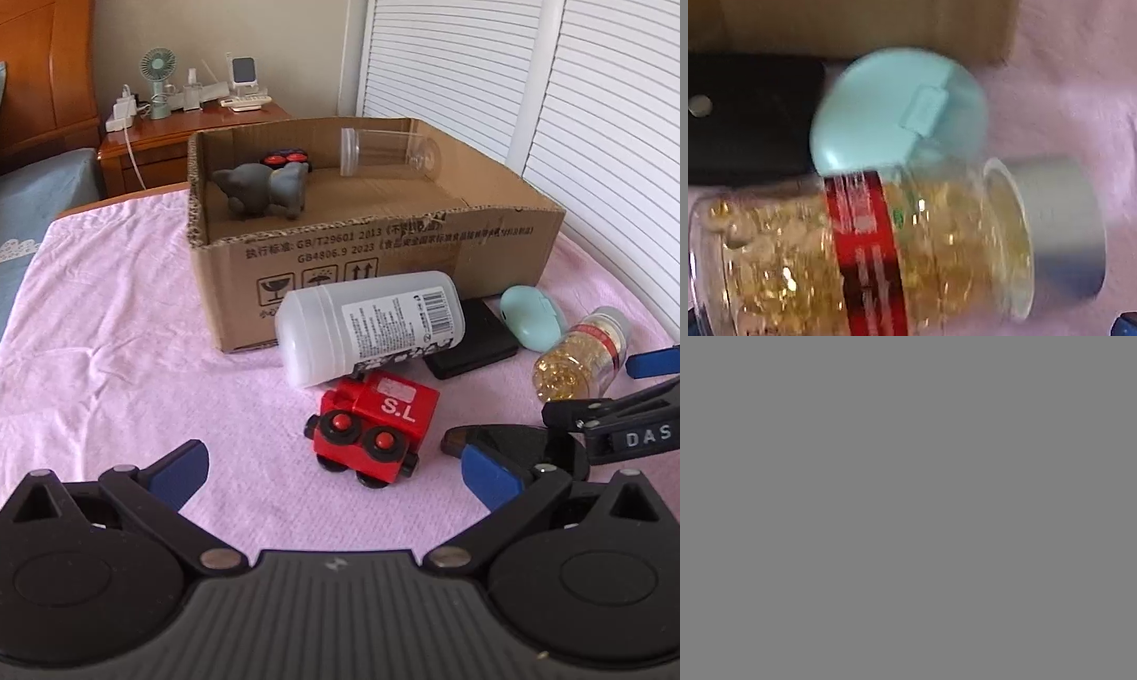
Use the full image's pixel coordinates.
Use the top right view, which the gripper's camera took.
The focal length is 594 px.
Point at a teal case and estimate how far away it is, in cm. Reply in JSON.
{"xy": [903, 112], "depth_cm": 16.8}
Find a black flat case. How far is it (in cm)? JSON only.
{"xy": [720, 116], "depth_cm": 18.1}
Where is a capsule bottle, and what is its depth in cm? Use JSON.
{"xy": [863, 267], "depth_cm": 11.6}
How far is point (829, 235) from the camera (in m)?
0.12
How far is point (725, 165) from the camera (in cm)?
17.1
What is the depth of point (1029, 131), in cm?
19.2
